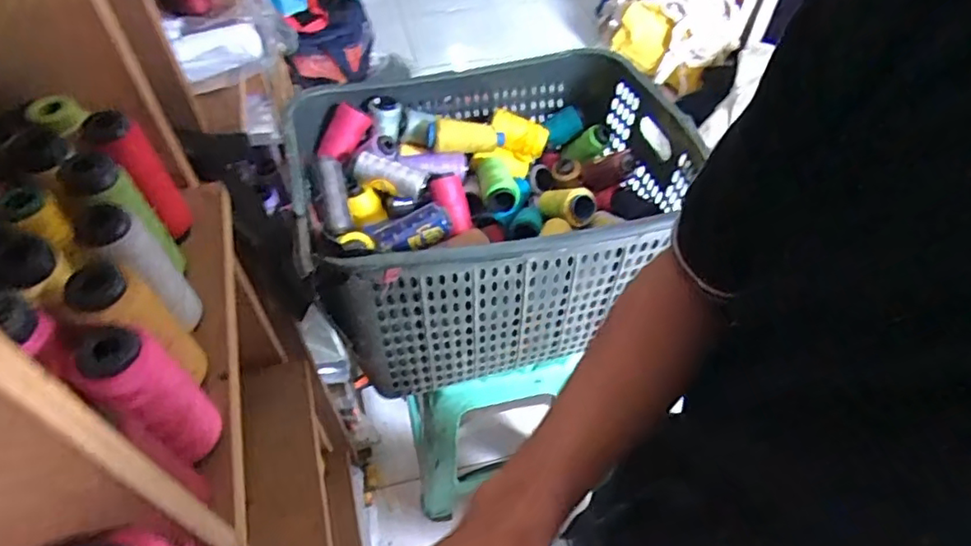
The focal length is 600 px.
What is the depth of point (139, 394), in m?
0.33
